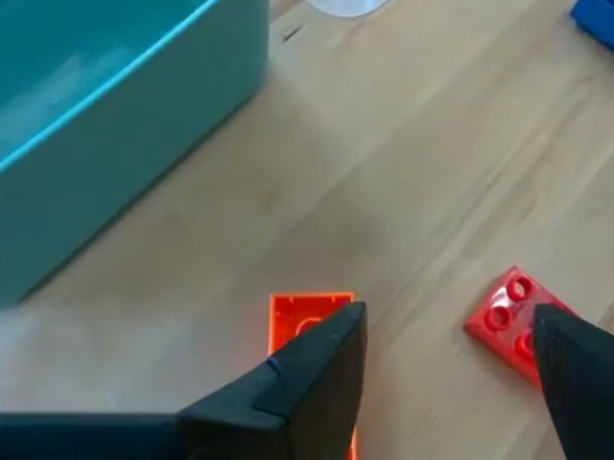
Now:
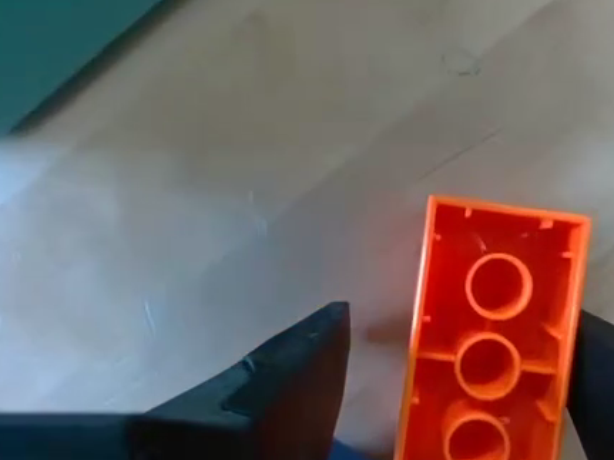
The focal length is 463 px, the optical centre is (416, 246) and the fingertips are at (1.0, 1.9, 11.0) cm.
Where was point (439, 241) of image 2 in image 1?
[278, 316]
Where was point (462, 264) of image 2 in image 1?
[287, 326]
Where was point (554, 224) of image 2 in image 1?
[336, 298]
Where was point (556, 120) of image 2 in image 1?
[342, 248]
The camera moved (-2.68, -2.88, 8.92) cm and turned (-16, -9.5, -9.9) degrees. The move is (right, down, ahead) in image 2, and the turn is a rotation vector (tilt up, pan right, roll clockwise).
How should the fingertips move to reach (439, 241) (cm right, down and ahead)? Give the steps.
Same point in image 1: (278, 316)
Lens distortion: small
Without the rotation = (278, 316) rotated by (16, 9.5, 9.9) degrees = (360, 168)
Disparity in x = 360 - 439 = -79 px
Pixels from centre = 360 - 416 = -56 px
Depth = (focal length · move right - pixels from centre · move ahead) / disparity = (463 · (-2.68) - (-56) · 8.92) / (-79) = (-1240.84 - (-499.52)) / (-79) = -741.32 / (-79) = 9.4 cm
Right of the camera = (x - centre x) · depth / focal length = (439 - 416) · 9.4 / 463 = 0.5 cm
Down from the camera = (y - centre y) · depth / focal length = (241 - 246) · 9.4 / 463 = -0.1 cm
Offset = (right, down, depth) - fingertips = (0.5, -0.1, 9.4) - (1.0, 1.9, 11.0) = (-0.5, -2.0, -1.6) cm
Would the fingertips close on that exact spot? no
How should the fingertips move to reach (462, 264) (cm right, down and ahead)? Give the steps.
Same point in image 1: (287, 326)
Lens distortion: small
Without the rotation = (287, 326) rotated by (16, 9.5, 9.9) degrees = (367, 180)
Disparity in x = 367 - 462 = -95 px
Pixels from centre = 367 - 416 = -49 px
Depth = (focal length · move right - pixels from centre · move ahead) / disparity = (463 · (-2.68) - (-49) · 8.92) / (-95) = (-1240.84 - (-437.08)) / (-95) = -803.76 / (-95) = 8.5 cm
Right of the camera = (x - centre x) · depth / focal length = (462 - 416) · 8.5 / 463 = 0.8 cm
Down from the camera = (y - centre y) · depth / focal length = (264 - 246) · 8.5 / 463 = 0.3 cm
Offset = (right, down, depth) - fingertips = (0.8, 0.3, 8.5) - (1.0, 1.9, 11.0) = (-0.2, -1.6, -2.5) cm
Would the fingertips close on that exact spot? no
